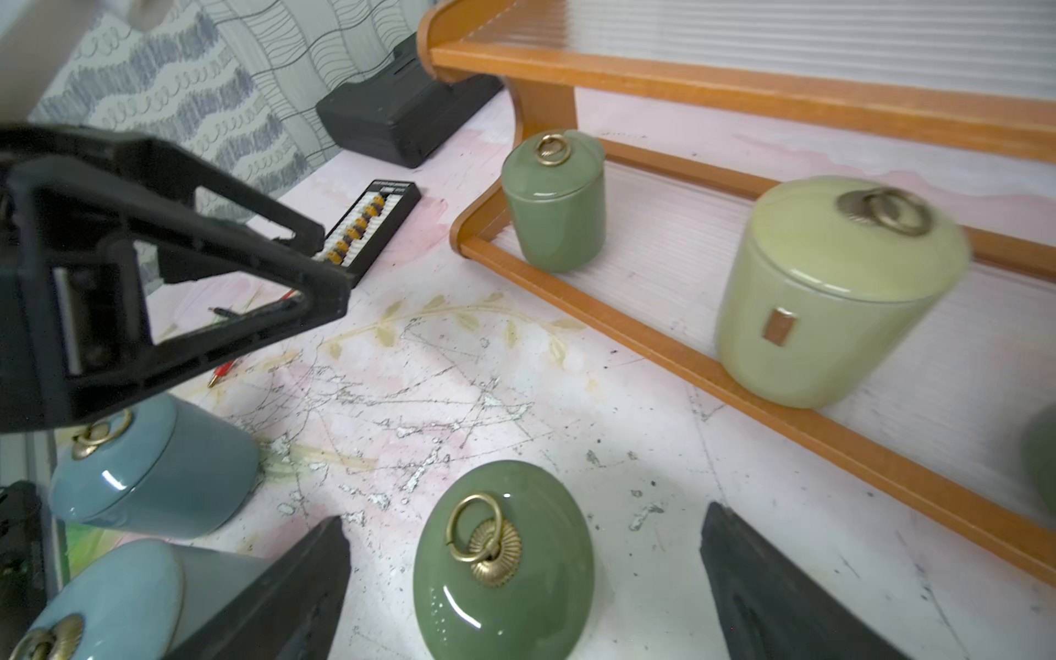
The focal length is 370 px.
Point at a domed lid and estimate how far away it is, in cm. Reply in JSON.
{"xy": [507, 606], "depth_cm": 13.4}
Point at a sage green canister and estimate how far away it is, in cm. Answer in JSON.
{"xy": [555, 166], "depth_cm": 24.4}
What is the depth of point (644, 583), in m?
0.196
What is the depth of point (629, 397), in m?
0.254
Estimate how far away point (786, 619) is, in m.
0.066
